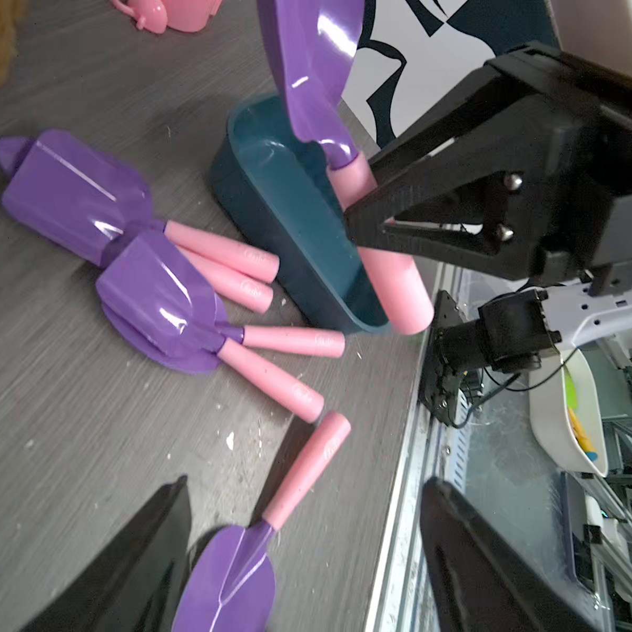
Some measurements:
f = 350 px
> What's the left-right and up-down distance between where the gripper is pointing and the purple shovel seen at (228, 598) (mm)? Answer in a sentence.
The in-plane displacement between the gripper axis and the purple shovel seen at (228, 598) amounts to 49 mm to the left and 193 mm down.
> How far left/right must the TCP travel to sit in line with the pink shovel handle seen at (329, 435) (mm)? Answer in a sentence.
Centering the tool tip on the pink shovel handle seen at (329, 435) calls for a sideways translation of 28 mm to the right.
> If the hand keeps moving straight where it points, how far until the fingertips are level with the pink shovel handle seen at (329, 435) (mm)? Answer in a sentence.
The gripper's remaining advance to be level with the pink shovel handle seen at (329, 435) is 163 mm.
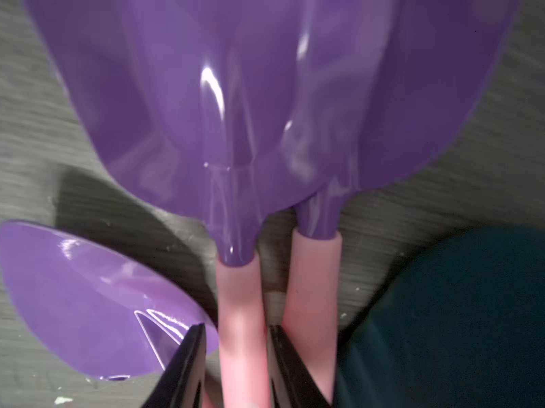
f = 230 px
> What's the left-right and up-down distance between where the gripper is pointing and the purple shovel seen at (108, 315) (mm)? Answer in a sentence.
The in-plane displacement between the gripper axis and the purple shovel seen at (108, 315) amounts to 55 mm to the left and 9 mm up.
